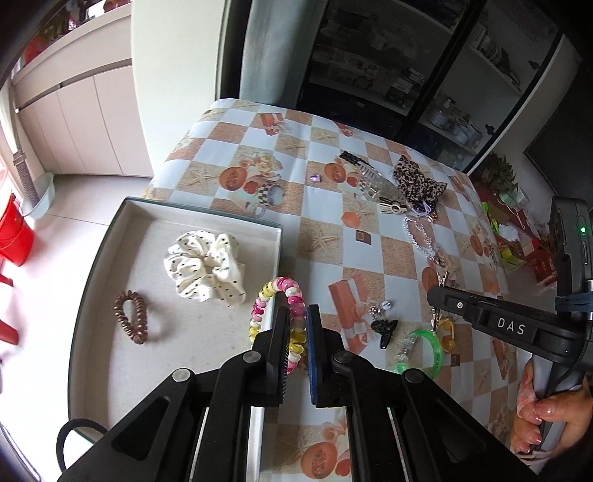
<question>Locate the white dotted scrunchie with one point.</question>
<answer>[204, 267]</answer>
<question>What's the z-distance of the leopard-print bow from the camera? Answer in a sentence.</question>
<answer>That's 38.6cm.</answer>
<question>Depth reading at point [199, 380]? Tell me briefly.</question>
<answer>Depth: 6.3cm.</answer>
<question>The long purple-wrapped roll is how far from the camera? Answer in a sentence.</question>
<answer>I can't see the long purple-wrapped roll here.</answer>
